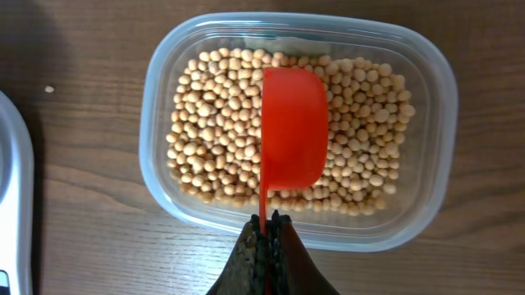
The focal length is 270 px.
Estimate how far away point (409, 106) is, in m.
0.15
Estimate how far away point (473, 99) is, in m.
0.19
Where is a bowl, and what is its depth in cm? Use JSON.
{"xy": [296, 34], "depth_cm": 14.1}
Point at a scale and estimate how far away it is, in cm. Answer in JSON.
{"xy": [17, 163], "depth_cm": 21.5}
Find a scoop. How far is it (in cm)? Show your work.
Pixel: (294, 124)
Edges: (261, 150), (326, 152)
Size in the image = √((326 − 261)² + (152 − 150)²) = 65 px
Real size ≈ 2.6 cm
Distance from the camera = focal length × real size / size in the image = 270 × 2.6 / 65 = 10.8 cm
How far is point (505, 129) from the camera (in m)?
0.19
